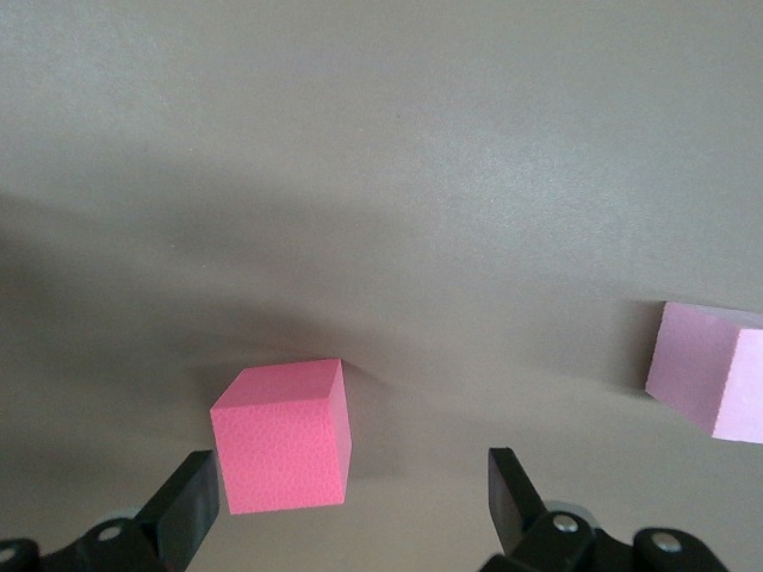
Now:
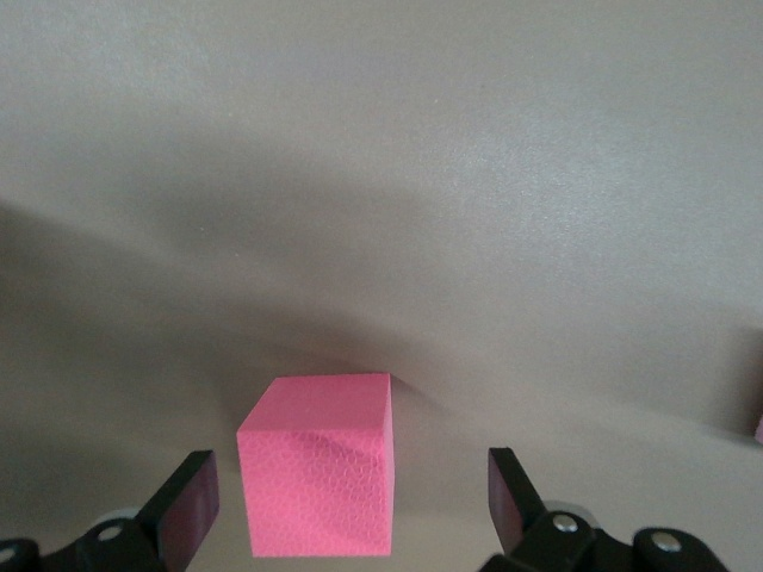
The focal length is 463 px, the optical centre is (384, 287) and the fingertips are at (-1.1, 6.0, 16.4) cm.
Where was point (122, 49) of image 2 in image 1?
[95, 99]
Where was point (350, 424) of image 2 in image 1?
[304, 398]
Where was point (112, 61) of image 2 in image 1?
[88, 109]
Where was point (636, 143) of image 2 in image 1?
[525, 155]
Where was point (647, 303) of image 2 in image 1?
[548, 284]
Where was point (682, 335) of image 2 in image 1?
[579, 309]
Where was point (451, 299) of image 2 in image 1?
[387, 292]
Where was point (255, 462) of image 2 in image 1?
[227, 434]
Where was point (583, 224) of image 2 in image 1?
[489, 223]
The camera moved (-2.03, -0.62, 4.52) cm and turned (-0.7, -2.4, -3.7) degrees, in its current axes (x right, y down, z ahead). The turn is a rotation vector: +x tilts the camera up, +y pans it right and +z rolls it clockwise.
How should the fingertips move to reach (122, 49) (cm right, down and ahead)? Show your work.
Same point in image 1: (95, 99)
Lens distortion: small
With the camera's turn undone = (95, 99) rotated by (0.7, 2.4, 3.7) degrees = (132, 80)
Shift in y = 80 - 49 = 31 px
Pixels from centre = 80 - 287 = -207 px
Depth = (focal length * move down - pixels from centre * move ahead) / shift = (463 * (-0.62) - (-207) * 4.52) / 31 = (-287.06 - (-935.64)) / 31 = 648.58 / 31 = 20.9 cm
Right of the camera ~ -12.0 cm
Down from the camera ~ -10.9 cm
Offset = (right, down, depth) - fingertips = (-12.0, -10.9, 20.9) - (-1.1, 6.0, 16.4) = (-10.9, -16.9, 4.5) cm
Between the fingers? no
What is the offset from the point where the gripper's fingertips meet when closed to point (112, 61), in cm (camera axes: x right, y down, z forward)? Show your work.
Same point in image 1: (88, 109)
Lens distortion: small
With the camera's turn undone = (88, 109) rotated by (0.7, 2.4, 3.7) degrees = (125, 89)
Shift in y = 89 - 61 = 28 px
Pixels from centre = 89 - 287 = -198 px
Depth = (focal length * move down - pixels from centre * move ahead) / shift = (463 * (-0.62) - (-198) * 4.52) / 28 = (-287.06 - (-894.96)) / 28 = 607.9 / 28 = 21.7 cm
Right of the camera ~ -12.9 cm
Down from the camera ~ -10.8 cm
Offset = (right, down, depth) - fingertips = (-12.9, -10.8, 21.7) - (-1.1, 6.0, 16.4) = (-11.8, -16.8, 5.3) cm
Between the fingers? no
